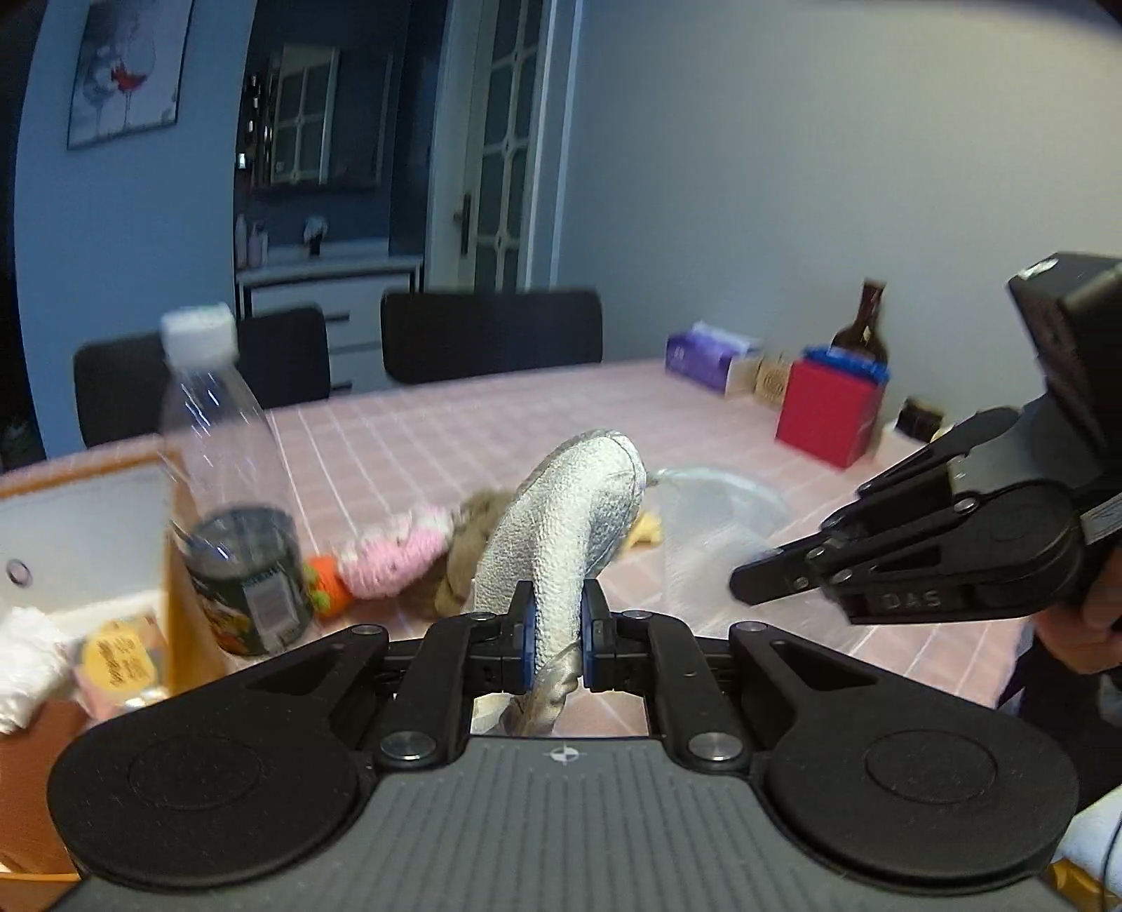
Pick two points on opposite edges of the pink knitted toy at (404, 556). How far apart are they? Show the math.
Real size ≈ 4.0 cm
Edges: (381, 524), (419, 577)
Apparent size = √((419 - 381)² + (577 - 524)²) = 65 px
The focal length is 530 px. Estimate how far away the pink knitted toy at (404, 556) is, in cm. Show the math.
Distance = focal length · real size / apparent size = 530 · 4.0 / 65 = 32.6 cm
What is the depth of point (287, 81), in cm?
164.3
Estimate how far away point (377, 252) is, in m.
2.252
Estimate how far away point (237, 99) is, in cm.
117.7
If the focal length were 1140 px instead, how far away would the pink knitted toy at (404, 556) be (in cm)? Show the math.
Distance = focal length · real size / apparent size = 1140 · 4.0 / 65 = 70.2 cm
